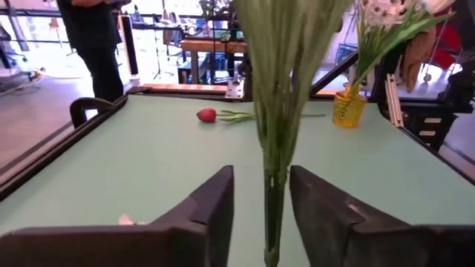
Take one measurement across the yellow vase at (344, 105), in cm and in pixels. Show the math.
Real size ≈ 6.8 cm
Endpoints: (334, 102), (362, 111)
Apparent size = √((362 - 334)² + (111 - 102)²) = 29 px
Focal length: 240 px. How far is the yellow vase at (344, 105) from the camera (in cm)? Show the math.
Depth = focal length × real size / apparent size = 240 × 6.8 / 29 = 56.3 cm
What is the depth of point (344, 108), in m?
0.570
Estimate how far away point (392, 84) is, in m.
0.646
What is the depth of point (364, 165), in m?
0.447
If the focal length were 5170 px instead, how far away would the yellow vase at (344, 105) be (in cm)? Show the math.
Depth = focal length × real size / apparent size = 5170 × 6.8 / 29 = 1212.3 cm
